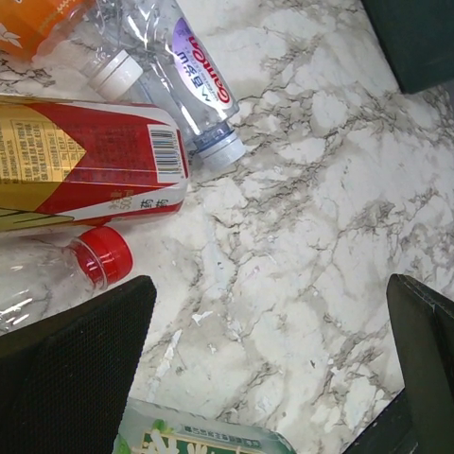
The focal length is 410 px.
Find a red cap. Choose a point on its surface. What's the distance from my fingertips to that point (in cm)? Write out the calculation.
Where the fingertips would meet: at (269, 283), depth ≈ 14.9 cm
Red cap: at (103, 240), depth ≈ 21.7 cm
Forward = object depth - fingertip depth = 21.7 - 14.9 = 6.8 cm
Right of the fingertips ≈ -9.1 cm
Down from the fingertips ≈ -1.4 cm
Distance = sqrt(forward^2 + right^2 + down^2) = sqrt(6.8^2 + (-9.1)^2 + (-1.4)^2) = 11.4 cm
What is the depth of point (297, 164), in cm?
41.0
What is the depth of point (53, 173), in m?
0.185
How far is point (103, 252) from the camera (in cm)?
21.4
